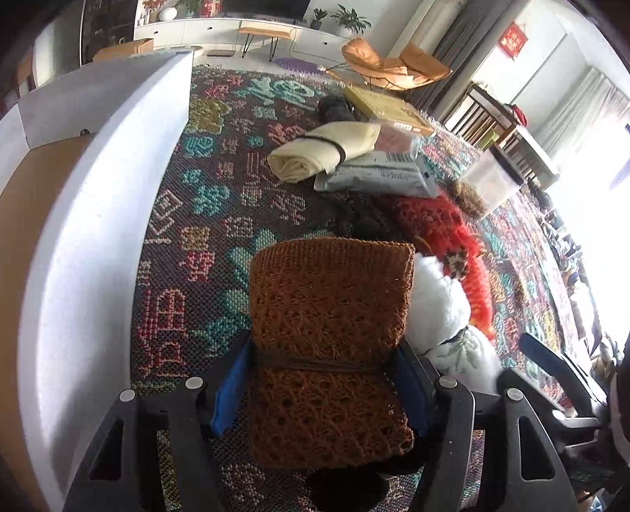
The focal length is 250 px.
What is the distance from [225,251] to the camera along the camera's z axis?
0.603ft

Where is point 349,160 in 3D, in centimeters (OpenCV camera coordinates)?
(3.6, -10.1, 24.3)

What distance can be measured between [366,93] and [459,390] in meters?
0.528

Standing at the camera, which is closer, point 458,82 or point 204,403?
point 204,403

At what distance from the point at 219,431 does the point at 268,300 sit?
0.065 metres

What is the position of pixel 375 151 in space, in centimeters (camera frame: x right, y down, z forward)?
(7.0, -12.2, 26.1)

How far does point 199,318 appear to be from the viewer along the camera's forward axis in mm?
152

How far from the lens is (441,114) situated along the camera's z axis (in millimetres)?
2003

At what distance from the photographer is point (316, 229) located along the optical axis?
0.223 meters

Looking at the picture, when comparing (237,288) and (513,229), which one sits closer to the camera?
(237,288)

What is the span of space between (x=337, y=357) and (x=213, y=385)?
5.7cm

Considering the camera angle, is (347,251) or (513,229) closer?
(347,251)

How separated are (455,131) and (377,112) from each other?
7.547ft

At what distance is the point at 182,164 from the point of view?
0.696 ft

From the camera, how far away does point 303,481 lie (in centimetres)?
11.4

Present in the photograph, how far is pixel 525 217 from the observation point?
50.3 centimetres

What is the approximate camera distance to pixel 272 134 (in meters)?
0.276
